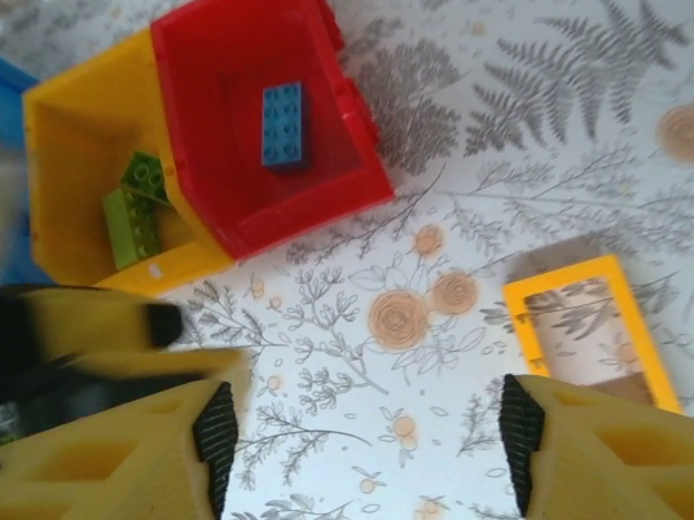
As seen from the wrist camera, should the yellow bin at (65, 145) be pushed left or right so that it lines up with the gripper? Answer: Right.
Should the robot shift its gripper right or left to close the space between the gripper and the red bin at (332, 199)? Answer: Left.
